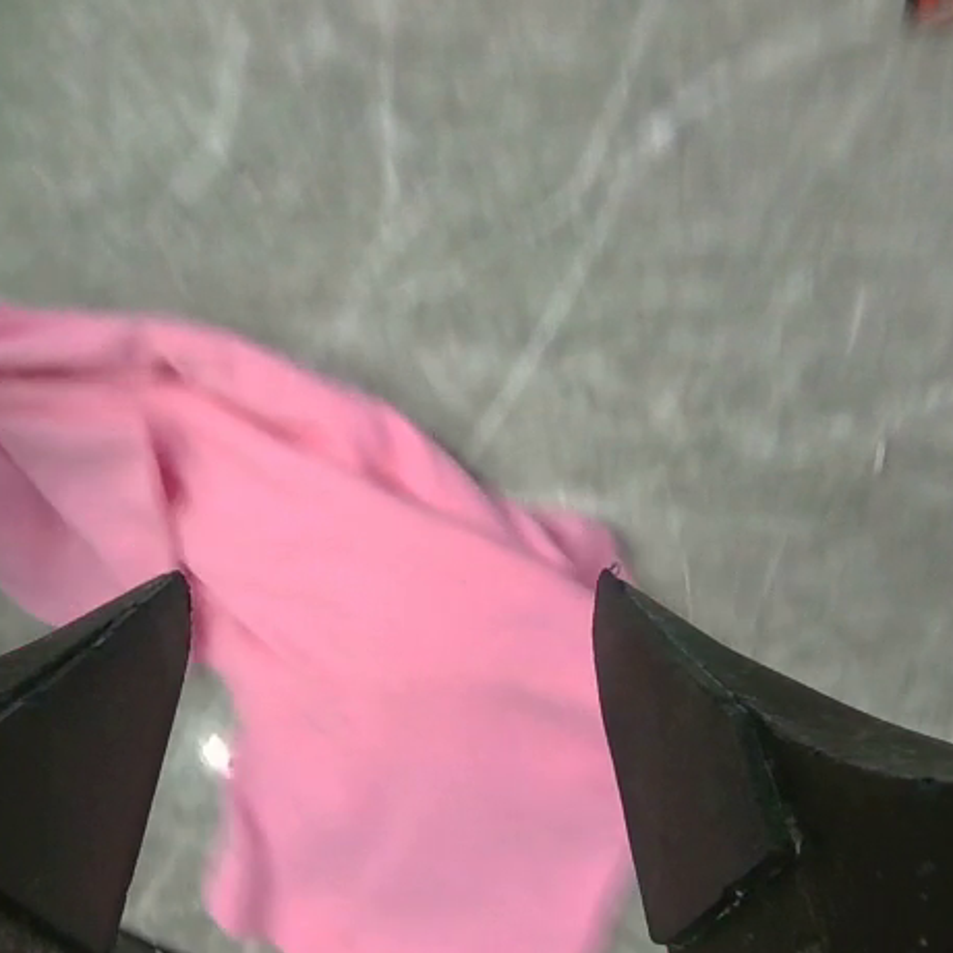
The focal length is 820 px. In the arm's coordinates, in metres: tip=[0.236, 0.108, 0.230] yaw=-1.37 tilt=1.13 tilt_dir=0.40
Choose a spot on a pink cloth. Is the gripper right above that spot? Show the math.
Pink cloth: pixel (425, 833)
Going straight down, the gripper lands at: (614, 641)
Offset right in the image ≈ -0.088 m
Offset up in the image ≈ -0.084 m
Image right, in the arm's axes = (cos(yaw), sin(yaw)) = (cos(-1.37), sin(-1.37)) = (0.199, -0.980)
Image up, in the arm's axes = (-sin(yaw), cos(yaw)) = (0.980, 0.199)
Move = offset right × image right + offset up × image up = -0.088 × (0.199, -0.980) + (-0.084) × (0.980, 0.199) = (-0.100, 0.070) m
New position = tip + move = (0.236, 0.108) + (-0.100, 0.070) = (0.136, 0.178) m
Length of the move = √((-0.100)² + 0.070²) = 0.122 m
Lined up (within 0.02 m)? 0.122 ≥ 0.02, so no
